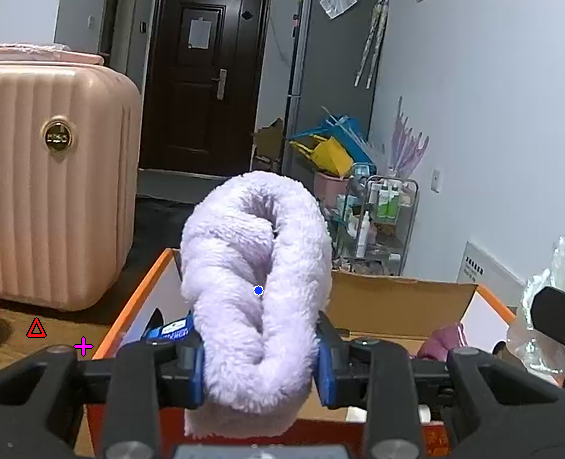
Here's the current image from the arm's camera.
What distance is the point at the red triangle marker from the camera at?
That's 14.8 inches.
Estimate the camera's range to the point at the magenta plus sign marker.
The point at the magenta plus sign marker sits about 14.4 inches away.
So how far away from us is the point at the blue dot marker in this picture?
Around 5.4 inches.
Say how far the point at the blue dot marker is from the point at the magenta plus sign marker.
11.7 inches
